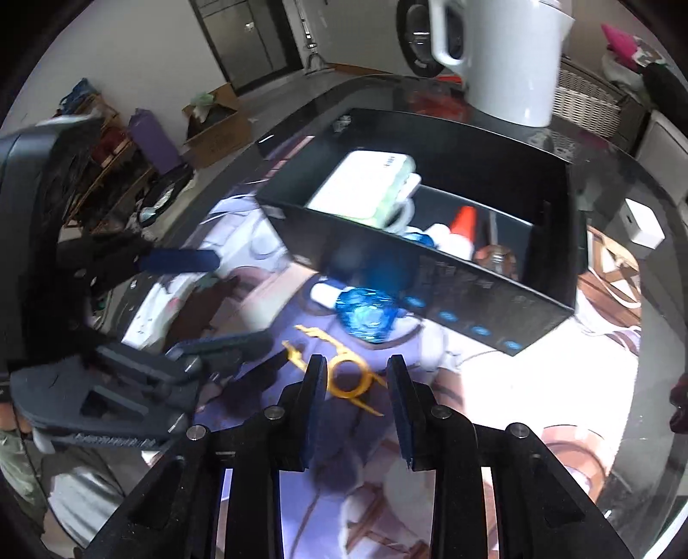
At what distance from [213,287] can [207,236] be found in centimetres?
7.1

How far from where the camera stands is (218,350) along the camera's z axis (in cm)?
10.4

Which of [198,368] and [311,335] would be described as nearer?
[198,368]

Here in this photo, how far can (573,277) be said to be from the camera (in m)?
0.086

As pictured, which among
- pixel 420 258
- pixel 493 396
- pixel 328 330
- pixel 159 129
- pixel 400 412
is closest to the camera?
pixel 400 412

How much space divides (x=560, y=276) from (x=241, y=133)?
1544 millimetres

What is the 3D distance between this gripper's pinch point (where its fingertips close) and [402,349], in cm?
4.1

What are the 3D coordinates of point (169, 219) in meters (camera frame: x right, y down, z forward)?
(-0.536, -0.225, 0.594)

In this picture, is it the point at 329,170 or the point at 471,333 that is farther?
the point at 329,170

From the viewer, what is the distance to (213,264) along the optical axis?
6.43 inches

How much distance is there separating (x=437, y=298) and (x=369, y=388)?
2.63 inches

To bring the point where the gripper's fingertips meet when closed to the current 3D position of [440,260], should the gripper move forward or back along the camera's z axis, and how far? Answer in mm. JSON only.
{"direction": "back", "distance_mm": 25}

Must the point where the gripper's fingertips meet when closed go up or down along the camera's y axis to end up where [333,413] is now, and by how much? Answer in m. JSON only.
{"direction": "down", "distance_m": 0.034}

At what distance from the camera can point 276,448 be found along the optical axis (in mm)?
65

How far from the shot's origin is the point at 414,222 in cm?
19.5

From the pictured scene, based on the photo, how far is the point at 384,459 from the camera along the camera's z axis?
13.2 centimetres

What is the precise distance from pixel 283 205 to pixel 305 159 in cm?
5.5

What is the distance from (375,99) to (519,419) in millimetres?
468

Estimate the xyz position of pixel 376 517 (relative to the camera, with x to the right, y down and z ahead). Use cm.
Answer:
(1.2, 13.0, 11.5)

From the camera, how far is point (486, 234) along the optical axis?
180 millimetres

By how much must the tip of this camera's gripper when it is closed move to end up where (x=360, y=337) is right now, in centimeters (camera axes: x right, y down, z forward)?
(0.2, -1.2, 3.4)

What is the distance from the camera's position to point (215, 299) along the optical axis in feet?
0.663

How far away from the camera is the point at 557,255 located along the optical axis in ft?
0.373

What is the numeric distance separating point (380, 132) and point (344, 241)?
0.393ft

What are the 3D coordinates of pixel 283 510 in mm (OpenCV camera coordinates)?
(-47, 136, 123)

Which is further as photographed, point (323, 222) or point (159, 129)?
point (159, 129)

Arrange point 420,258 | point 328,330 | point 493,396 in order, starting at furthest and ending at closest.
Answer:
point 328,330, point 493,396, point 420,258
